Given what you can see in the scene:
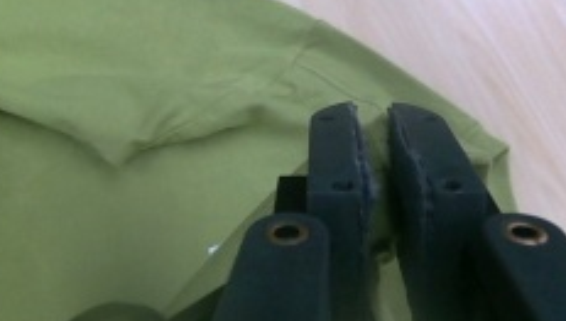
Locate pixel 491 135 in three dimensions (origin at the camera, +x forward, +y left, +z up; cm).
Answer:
(32.4, -13.1, 1.5)

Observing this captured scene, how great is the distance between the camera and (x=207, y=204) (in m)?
0.288

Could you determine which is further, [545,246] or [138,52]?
[138,52]

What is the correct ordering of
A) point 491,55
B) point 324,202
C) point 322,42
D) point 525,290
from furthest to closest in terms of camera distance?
1. point 491,55
2. point 322,42
3. point 324,202
4. point 525,290

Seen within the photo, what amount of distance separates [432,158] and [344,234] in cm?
2.0

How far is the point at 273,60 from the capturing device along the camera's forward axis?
1.062ft

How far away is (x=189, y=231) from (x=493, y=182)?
183mm

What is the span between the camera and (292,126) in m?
0.311

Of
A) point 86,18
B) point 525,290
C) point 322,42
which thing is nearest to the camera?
point 525,290

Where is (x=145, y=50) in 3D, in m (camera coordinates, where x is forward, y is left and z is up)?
(0.309, 0.078, 0.064)

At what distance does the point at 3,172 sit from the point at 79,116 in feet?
0.153

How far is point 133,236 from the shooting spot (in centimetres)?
27.6

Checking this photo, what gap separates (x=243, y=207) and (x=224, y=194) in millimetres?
12

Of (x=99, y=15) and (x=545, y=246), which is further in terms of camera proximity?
(x=99, y=15)

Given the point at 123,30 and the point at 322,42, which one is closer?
the point at 123,30

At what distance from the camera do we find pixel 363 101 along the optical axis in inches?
12.87

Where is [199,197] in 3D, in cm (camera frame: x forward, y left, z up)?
(28.8, 4.3, -1.9)

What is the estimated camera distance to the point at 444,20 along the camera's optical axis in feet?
1.191

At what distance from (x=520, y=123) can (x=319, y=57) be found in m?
0.144

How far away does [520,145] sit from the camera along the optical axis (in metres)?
0.343

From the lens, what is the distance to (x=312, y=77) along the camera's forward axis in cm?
32.6

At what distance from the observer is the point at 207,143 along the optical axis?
0.977 ft

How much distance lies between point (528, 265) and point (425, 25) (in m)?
0.321
